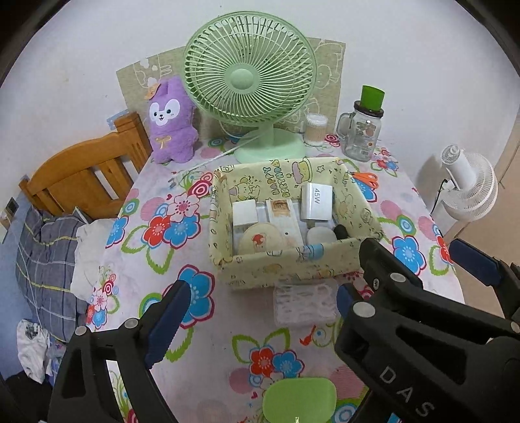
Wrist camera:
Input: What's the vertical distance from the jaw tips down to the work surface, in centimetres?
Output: 14.5 cm
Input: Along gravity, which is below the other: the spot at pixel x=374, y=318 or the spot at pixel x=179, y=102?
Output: the spot at pixel x=179, y=102
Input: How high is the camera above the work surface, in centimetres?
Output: 27.1 cm
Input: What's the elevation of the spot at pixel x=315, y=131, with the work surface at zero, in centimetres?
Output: 4.4 cm
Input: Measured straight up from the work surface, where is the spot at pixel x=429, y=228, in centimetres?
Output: 0.0 cm
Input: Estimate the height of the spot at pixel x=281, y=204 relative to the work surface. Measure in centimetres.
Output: 2.8 cm
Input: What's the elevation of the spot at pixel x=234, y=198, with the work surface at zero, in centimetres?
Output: 3.8 cm
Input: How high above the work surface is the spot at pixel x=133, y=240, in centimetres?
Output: 0.0 cm
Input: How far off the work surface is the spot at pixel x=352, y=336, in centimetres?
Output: 20.5 cm
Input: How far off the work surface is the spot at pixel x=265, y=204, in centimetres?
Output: 2.4 cm
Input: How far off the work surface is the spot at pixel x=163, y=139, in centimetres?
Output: 7.5 cm
